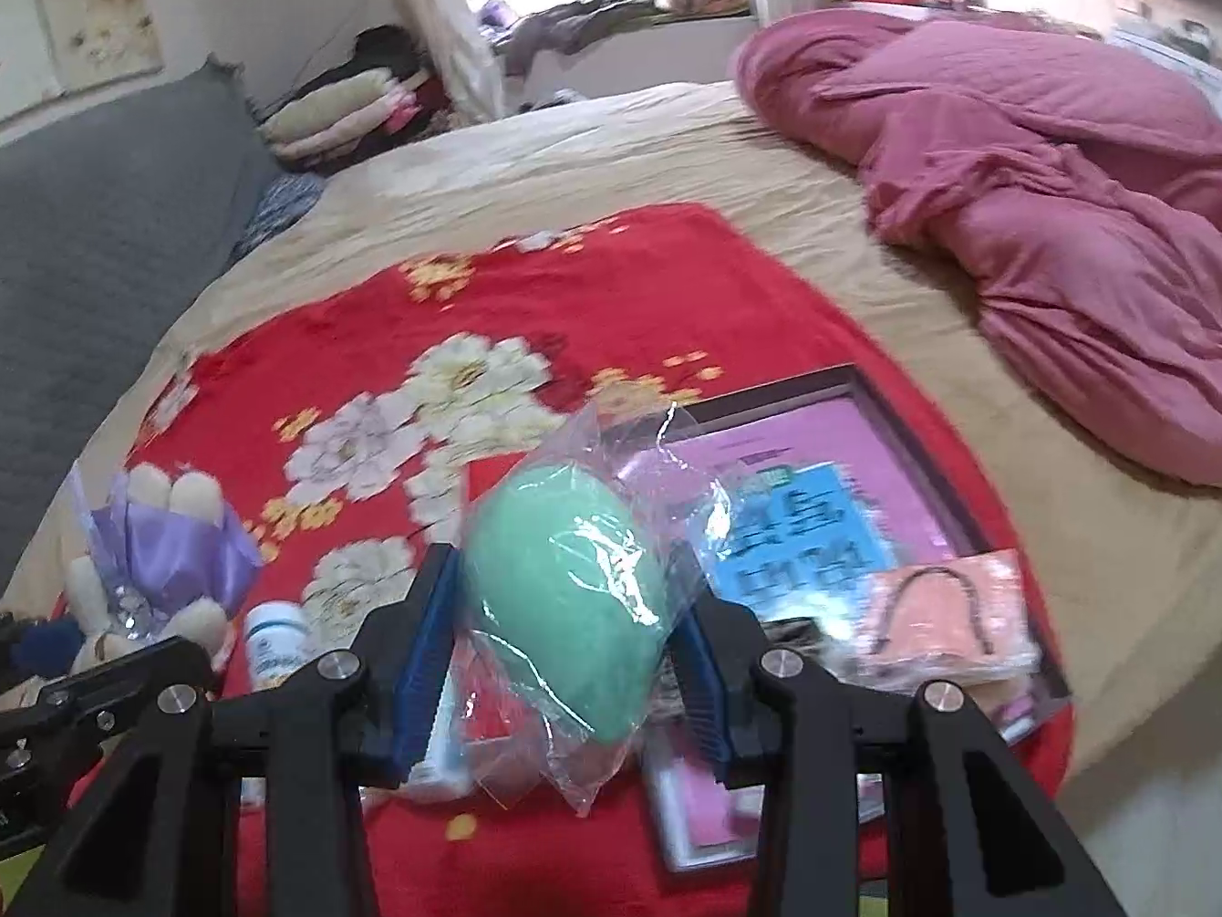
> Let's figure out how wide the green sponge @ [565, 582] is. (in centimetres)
3.4 centimetres.
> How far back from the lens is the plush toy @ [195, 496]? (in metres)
0.143 metres.
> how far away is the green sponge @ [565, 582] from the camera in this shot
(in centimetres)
9.4 centimetres.
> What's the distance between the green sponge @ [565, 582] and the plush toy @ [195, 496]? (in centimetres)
12.3 centimetres.
